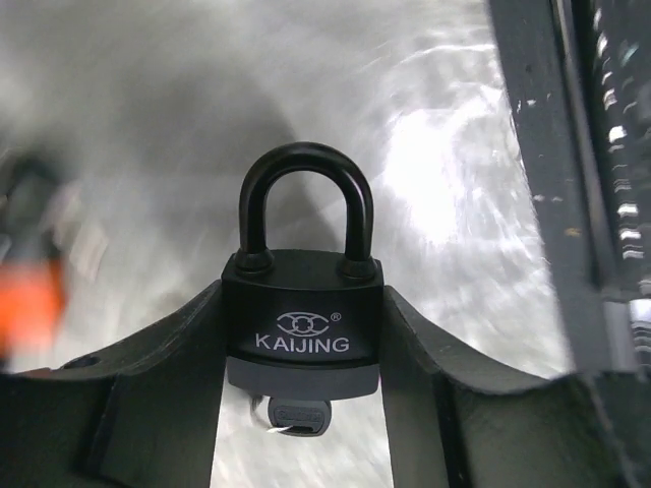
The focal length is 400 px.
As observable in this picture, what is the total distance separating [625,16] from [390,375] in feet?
0.562

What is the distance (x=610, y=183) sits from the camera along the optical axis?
18.6cm

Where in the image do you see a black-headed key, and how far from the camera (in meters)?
[298, 415], 0.162 meters

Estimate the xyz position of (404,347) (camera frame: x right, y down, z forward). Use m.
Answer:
(0.020, 0.025, 0.098)

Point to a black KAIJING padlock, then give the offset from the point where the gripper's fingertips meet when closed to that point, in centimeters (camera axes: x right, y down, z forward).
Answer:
(302,320), offset (-0.1, 0.6, -2.3)

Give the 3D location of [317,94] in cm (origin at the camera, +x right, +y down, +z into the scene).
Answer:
(-0.3, -6.2, 16.0)

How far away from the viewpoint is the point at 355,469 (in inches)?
9.06

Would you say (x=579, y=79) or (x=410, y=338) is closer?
(x=410, y=338)

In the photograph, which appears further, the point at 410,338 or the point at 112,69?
the point at 112,69

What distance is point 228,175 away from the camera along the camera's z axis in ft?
0.551

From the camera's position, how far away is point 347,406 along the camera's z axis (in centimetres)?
21.4

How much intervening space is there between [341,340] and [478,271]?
9.6 cm

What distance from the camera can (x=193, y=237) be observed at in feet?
0.576

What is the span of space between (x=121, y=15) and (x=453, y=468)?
0.573 ft

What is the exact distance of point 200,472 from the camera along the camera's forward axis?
10.5 cm

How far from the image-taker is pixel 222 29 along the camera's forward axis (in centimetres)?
15.0

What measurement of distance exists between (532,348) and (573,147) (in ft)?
0.346

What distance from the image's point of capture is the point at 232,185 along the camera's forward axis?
16.9cm

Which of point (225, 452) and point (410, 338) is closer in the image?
point (410, 338)
